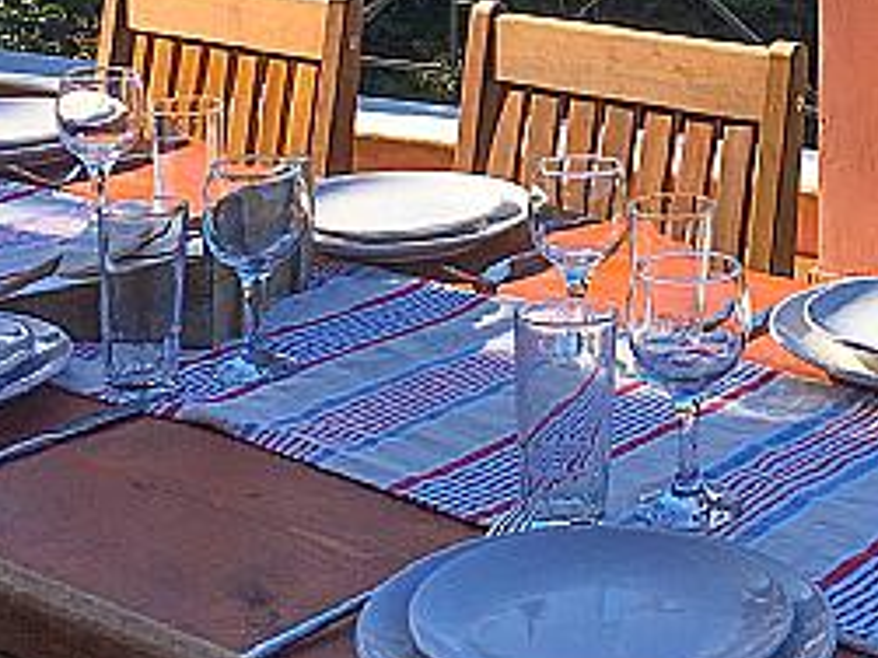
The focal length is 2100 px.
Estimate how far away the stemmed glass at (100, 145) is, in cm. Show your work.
Edges: (85, 67), (101, 220)
True size ≈ 13.3 cm
Apparent size = √((101 - 85)² + (220 - 67)²) = 154 px
Depth = focal length × true size / apparent size = 2100 × 13.3 / 154 = 181.4 cm
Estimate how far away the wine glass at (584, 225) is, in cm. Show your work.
Edges: (577, 153), (577, 299)
True size ≈ 11.2 cm
Apparent size = 299 - 153 = 146 px
Depth = focal length × true size / apparent size = 2100 × 11.2 / 146 = 161.1 cm
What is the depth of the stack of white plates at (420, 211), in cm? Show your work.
Edges: (310, 216), (526, 216)
True size ≈ 19.9 cm
Apparent size = 526 - 310 = 216 px
Depth = focal length × true size / apparent size = 2100 × 19.9 / 216 = 193.5 cm
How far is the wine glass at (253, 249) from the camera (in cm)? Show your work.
Edges: (257, 156), (257, 379)
True size ≈ 17.0 cm
Apparent size = 379 - 156 = 223 px
Depth = focal length × true size / apparent size = 2100 × 17.0 / 223 = 160.1 cm
